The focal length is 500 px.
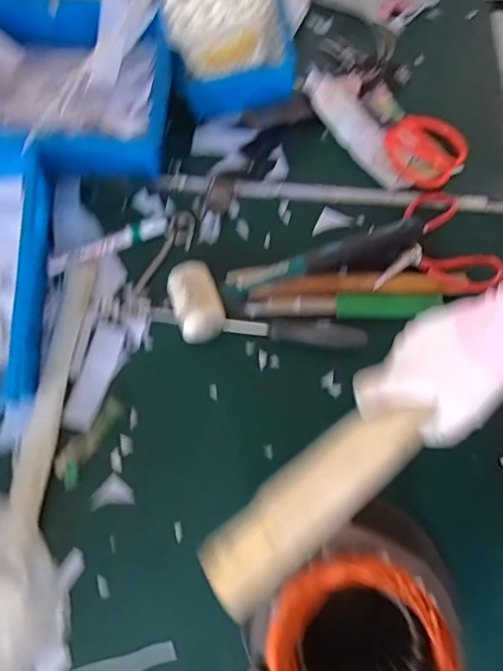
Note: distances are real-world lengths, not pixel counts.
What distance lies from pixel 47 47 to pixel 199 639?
0.658 metres

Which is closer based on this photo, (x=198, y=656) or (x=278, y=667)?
(x=278, y=667)

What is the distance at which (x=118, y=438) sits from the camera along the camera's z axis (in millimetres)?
525

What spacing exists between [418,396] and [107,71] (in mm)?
498

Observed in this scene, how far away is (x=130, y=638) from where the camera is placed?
478 mm

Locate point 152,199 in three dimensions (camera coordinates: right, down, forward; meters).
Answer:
(-0.117, -0.161, 0.586)

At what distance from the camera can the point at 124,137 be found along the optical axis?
53.0 centimetres

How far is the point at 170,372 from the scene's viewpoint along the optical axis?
1.795ft

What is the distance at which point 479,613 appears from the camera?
48.1cm

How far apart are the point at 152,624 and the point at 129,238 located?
39.7 cm

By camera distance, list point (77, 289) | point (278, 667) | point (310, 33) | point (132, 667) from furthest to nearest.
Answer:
point (310, 33) → point (77, 289) → point (132, 667) → point (278, 667)

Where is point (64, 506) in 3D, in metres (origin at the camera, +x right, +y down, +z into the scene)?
(-0.185, 0.169, 0.503)

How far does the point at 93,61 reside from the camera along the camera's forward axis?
571 millimetres

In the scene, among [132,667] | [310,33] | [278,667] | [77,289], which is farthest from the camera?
[310,33]

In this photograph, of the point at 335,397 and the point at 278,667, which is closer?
the point at 278,667

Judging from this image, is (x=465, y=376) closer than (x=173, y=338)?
Yes

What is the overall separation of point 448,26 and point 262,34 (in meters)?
0.318

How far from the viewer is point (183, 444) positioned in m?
0.535

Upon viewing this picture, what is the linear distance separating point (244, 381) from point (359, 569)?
23.8 cm

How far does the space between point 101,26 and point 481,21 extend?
51.0 cm

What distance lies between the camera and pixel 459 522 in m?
0.506

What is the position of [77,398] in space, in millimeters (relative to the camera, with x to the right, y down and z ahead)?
(-185, 67, 534)

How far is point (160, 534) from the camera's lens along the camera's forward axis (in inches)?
19.91
